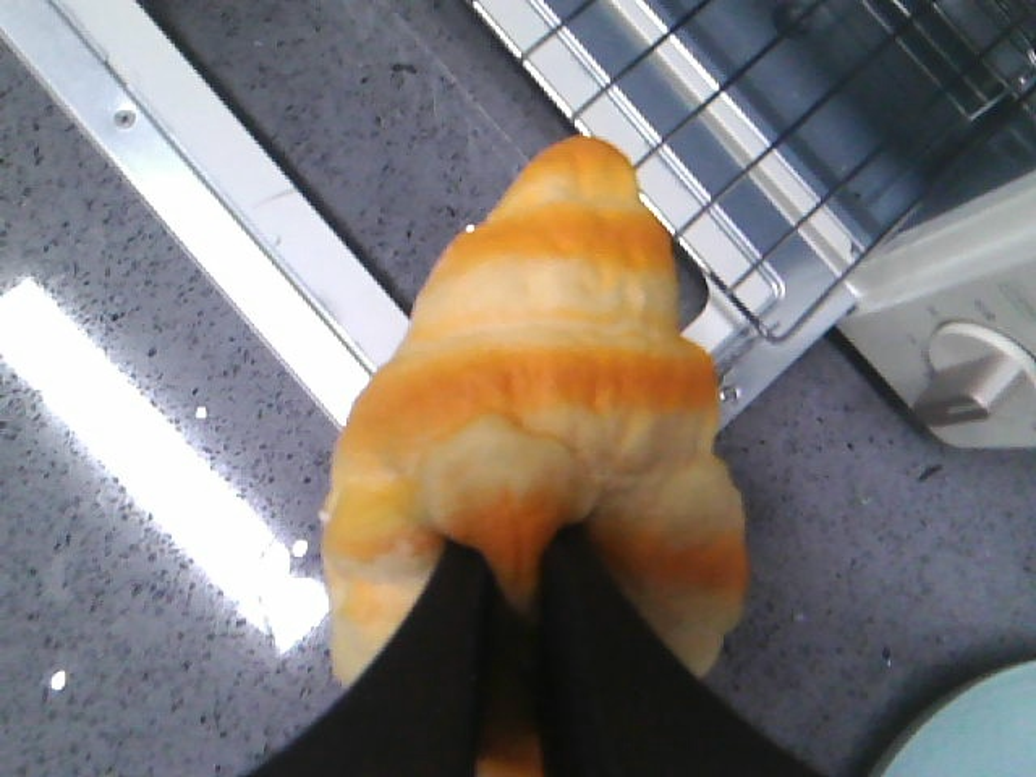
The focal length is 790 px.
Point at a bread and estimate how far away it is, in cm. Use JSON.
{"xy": [541, 403], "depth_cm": 11.0}
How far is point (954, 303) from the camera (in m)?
0.231
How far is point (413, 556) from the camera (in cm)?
10.7
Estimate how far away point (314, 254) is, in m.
0.256
